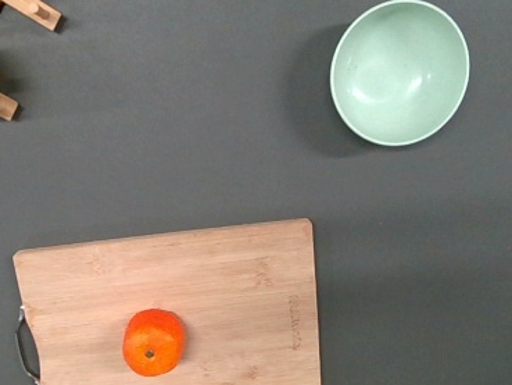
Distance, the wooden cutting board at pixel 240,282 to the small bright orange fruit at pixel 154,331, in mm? 113 mm
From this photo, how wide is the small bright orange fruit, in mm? 65 mm
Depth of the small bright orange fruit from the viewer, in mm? 567 mm
